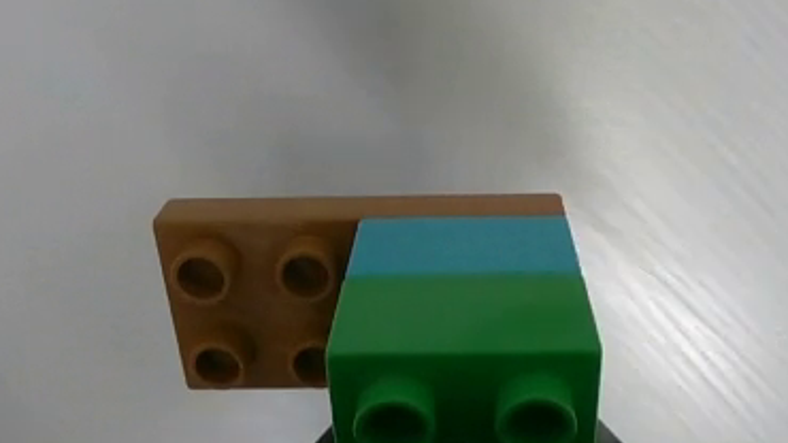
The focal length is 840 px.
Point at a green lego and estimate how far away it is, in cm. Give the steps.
Position in the image: (465, 375)
Edge pixels: (333, 418), (595, 418)
Apparent size = 595 - 333 = 262 px
Real size ≈ 3.2 cm
Depth = focal length · real size / apparent size = 840 · 3.2 / 262 = 10.3 cm
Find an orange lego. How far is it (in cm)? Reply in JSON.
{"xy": [252, 267], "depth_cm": 13.1}
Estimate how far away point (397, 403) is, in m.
0.10
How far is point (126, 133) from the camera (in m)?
0.21
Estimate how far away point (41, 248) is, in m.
0.22
